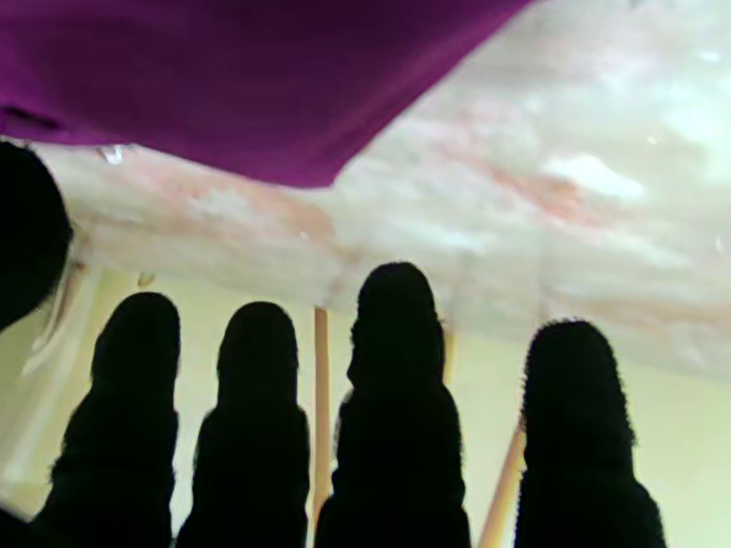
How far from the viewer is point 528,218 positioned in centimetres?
25.8

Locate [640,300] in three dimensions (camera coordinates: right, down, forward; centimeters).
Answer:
(11.6, 1.2, 32.7)

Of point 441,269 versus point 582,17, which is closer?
point 582,17

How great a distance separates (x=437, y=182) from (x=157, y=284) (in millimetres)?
420

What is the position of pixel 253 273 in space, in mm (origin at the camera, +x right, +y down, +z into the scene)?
(-85, -1, 498)

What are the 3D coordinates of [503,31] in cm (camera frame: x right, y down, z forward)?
(2.7, -5.1, 15.1)

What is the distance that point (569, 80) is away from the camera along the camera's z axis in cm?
16.6

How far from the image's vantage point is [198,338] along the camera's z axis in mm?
567

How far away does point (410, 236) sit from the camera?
317 mm

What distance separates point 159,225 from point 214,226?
0.177 feet

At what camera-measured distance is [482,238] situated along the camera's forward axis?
29.4cm

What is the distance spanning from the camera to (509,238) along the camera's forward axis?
0.285 meters

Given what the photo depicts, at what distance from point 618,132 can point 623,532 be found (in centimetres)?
10.2

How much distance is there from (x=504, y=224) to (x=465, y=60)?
0.113m

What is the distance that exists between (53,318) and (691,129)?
0.573m

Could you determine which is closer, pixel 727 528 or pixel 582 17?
pixel 582 17

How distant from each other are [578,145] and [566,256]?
0.330 ft

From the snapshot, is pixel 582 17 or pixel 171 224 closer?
pixel 582 17

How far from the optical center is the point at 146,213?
15.86 inches

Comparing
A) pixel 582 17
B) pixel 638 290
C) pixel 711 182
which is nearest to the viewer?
pixel 582 17

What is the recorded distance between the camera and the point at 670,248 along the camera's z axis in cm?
25.7

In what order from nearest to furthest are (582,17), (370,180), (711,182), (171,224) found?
(582,17)
(711,182)
(370,180)
(171,224)

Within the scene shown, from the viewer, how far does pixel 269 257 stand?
0.431 m
